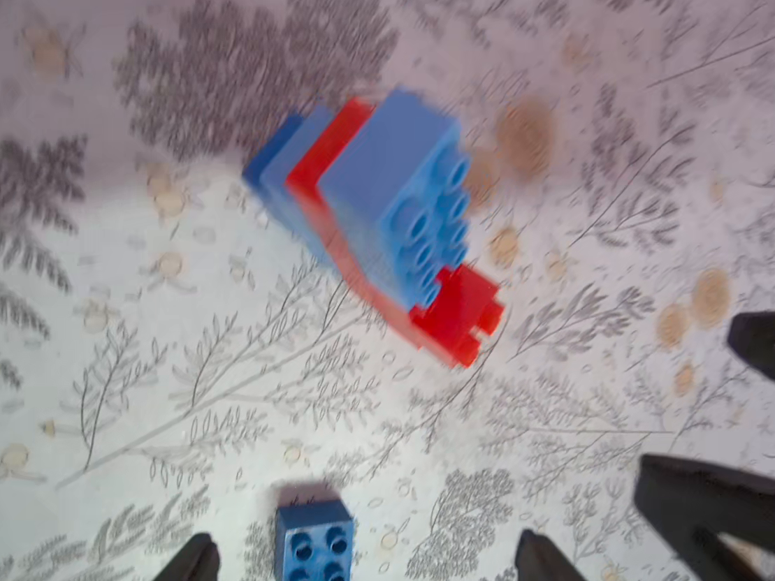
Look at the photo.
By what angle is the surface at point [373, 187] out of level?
51 degrees
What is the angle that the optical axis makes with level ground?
65 degrees
